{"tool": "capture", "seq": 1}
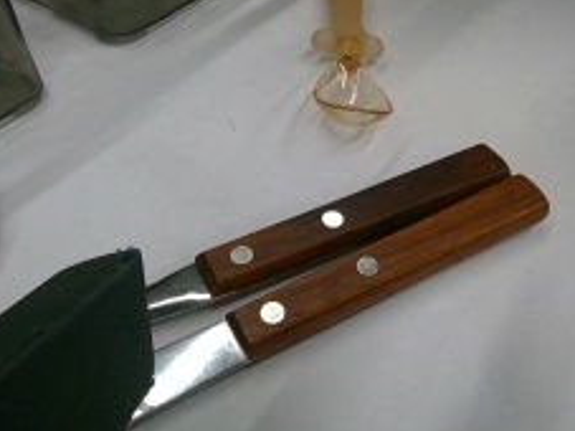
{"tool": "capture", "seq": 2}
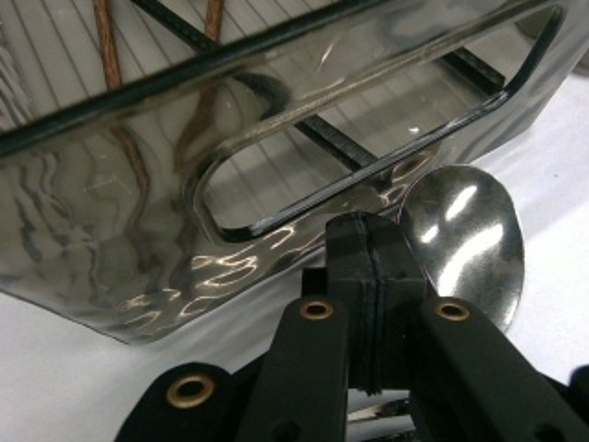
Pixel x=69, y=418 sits 10.2 cm from the camera.
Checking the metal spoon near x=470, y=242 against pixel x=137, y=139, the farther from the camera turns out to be the metal spoon near x=470, y=242.
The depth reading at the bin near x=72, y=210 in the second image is 5.4 cm.
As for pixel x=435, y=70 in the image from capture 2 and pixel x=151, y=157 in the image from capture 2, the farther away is pixel x=435, y=70 in the image from capture 2.
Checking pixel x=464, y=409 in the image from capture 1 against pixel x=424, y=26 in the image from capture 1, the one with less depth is pixel x=464, y=409 in the image from capture 1.
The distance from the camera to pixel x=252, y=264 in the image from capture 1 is 14.3 cm.
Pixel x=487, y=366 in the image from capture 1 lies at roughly 13.4 cm from the camera.
